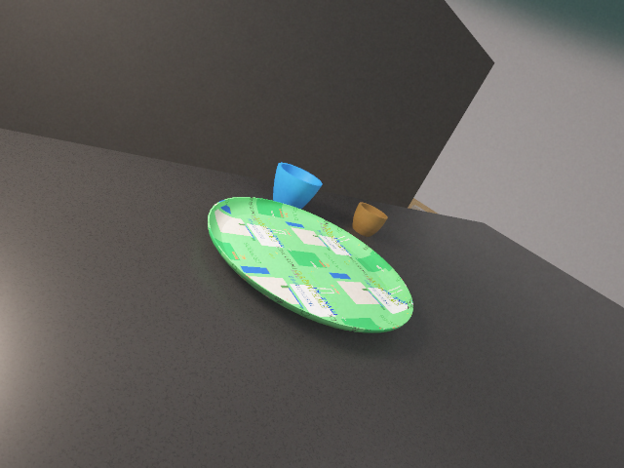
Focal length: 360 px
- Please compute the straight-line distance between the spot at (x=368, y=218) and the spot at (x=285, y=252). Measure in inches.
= 9.0
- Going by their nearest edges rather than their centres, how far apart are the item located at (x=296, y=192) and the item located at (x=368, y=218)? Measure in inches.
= 3.2
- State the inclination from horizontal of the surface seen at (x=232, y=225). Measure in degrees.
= 0
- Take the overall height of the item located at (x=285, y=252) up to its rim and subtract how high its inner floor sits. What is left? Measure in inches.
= 0.6
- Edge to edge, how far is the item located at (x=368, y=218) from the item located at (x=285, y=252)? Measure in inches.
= 3.2
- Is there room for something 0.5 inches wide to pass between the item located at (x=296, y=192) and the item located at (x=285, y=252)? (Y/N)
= Y.
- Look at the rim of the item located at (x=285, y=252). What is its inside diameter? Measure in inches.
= 10.0
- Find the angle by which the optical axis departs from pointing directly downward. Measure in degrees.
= 70
